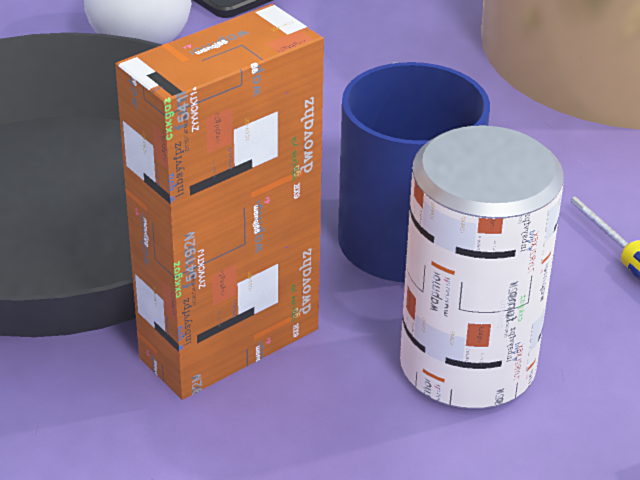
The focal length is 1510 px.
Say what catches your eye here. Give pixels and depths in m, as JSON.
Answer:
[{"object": "box", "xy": [223, 194], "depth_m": 0.658}]

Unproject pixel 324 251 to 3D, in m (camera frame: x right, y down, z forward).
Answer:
(0.002, 0.006, 0.803)

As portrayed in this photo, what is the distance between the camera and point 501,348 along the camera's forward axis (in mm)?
684

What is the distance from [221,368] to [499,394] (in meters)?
0.13

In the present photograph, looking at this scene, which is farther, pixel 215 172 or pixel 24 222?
pixel 24 222

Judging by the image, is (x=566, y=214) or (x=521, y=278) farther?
(x=566, y=214)

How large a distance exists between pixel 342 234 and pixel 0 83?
9.18 inches

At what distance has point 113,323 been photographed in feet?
2.47

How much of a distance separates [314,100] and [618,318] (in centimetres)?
20.9

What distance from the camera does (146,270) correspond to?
0.69 m

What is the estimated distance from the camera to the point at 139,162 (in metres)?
0.65

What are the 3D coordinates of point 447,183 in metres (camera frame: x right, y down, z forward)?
(0.055, -0.024, 0.647)

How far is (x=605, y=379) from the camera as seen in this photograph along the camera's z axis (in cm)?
72.9

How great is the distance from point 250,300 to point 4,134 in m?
0.24

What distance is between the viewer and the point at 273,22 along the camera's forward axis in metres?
0.66

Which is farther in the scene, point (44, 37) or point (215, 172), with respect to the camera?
point (44, 37)

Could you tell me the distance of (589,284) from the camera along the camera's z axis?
0.79 metres

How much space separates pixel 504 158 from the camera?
2.170ft
